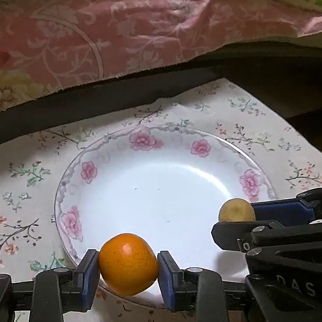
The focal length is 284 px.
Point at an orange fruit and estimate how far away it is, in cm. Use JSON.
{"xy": [128, 263], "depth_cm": 13.7}
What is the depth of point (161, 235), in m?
0.23
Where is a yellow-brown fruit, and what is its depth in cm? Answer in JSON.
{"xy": [236, 210], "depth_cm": 17.3}
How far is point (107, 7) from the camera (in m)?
0.26
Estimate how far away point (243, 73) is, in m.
0.41
